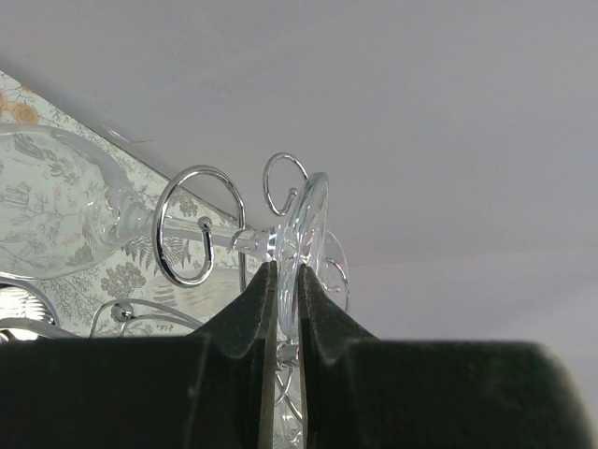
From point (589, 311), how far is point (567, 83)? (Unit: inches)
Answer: 24.8in
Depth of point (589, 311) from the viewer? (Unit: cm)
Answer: 81.3cm
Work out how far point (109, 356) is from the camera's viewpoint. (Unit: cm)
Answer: 3.2cm
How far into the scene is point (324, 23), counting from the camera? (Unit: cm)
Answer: 36.2cm
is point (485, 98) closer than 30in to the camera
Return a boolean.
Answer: true
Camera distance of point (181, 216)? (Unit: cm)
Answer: 63.6cm
